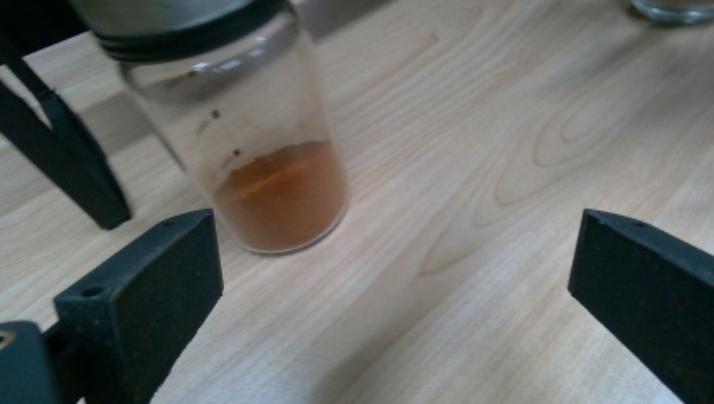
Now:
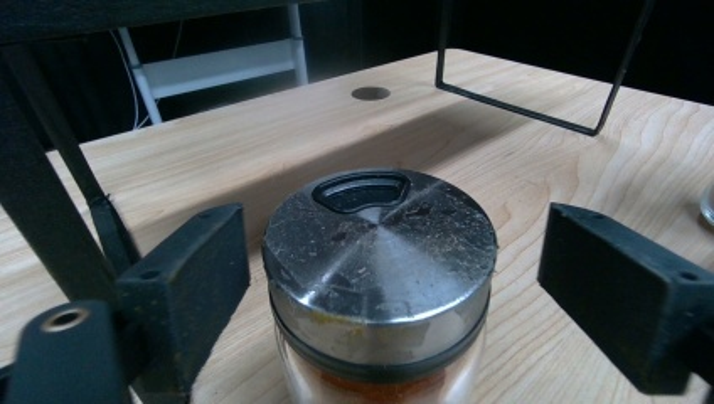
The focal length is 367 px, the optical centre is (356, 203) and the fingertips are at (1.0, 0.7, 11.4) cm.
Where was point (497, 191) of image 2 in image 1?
[428, 21]
